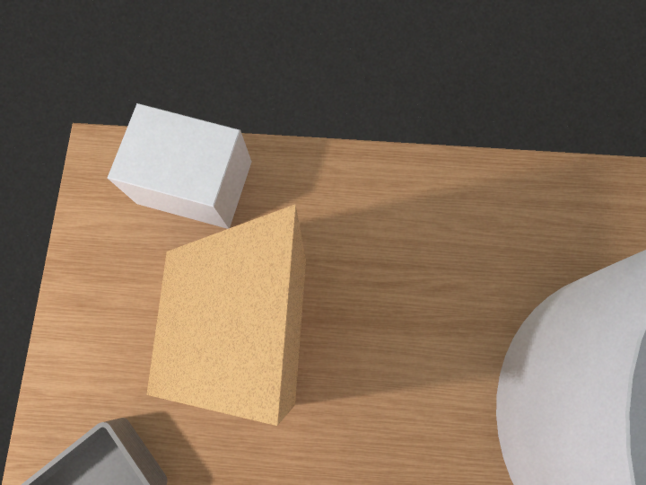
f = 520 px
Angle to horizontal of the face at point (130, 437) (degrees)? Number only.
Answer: 90
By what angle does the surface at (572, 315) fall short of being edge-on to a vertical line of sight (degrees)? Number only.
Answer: 2
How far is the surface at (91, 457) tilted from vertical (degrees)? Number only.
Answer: 90
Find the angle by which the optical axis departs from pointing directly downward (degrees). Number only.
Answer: 14
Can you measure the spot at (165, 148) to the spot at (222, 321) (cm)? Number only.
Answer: 15
